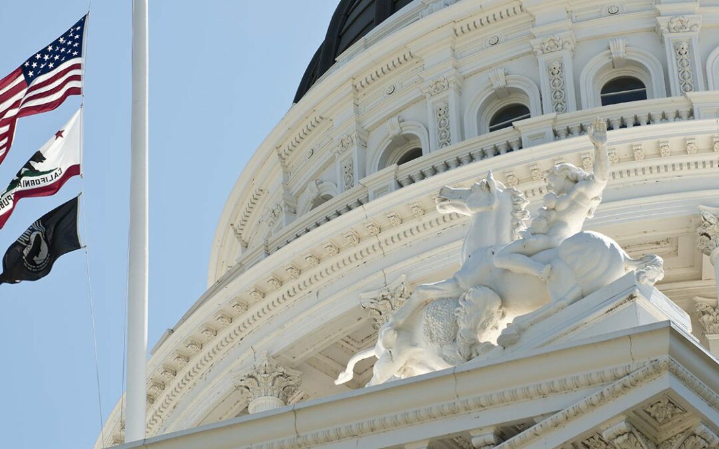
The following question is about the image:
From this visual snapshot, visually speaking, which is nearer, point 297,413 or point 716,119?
point 297,413

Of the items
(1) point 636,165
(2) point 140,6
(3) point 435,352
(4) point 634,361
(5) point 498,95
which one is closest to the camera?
(4) point 634,361

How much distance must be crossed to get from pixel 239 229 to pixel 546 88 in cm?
961

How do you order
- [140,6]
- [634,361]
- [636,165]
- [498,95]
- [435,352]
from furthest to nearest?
[498,95] → [636,165] → [140,6] → [435,352] → [634,361]

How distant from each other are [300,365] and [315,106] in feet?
27.3

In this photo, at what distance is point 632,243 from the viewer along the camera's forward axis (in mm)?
35625

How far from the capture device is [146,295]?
22.2 meters

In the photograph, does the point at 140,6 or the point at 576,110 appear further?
the point at 576,110

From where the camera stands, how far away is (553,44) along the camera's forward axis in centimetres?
4181

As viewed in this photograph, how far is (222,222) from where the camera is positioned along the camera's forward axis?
4853 cm

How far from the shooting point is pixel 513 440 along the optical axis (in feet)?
47.1

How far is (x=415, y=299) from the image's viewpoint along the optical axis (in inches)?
689

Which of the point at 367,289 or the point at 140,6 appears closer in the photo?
the point at 140,6

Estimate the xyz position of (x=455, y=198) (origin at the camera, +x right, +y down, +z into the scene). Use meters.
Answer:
(0.88, -0.24, 18.67)

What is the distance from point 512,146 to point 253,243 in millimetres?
9973

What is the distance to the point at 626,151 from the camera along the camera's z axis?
35719 mm

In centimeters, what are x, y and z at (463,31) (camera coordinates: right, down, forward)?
(221, -412, 4319)

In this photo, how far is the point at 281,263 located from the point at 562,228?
21906 millimetres

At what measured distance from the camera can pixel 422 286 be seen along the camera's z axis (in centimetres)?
1747

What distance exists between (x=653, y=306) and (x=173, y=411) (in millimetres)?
26405

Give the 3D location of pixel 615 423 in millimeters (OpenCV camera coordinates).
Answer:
(1776, 1381, 14031)

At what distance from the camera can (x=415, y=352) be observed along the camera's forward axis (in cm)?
1720

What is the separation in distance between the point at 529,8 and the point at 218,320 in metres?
9.45
